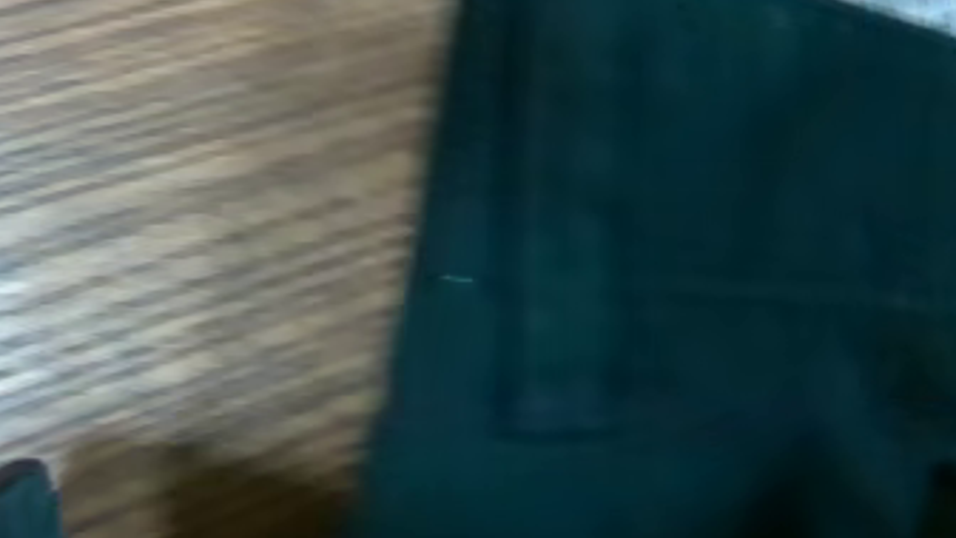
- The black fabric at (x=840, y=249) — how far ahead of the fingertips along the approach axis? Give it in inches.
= 1.7
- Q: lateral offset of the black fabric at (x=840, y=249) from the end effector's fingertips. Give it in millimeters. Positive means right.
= +49
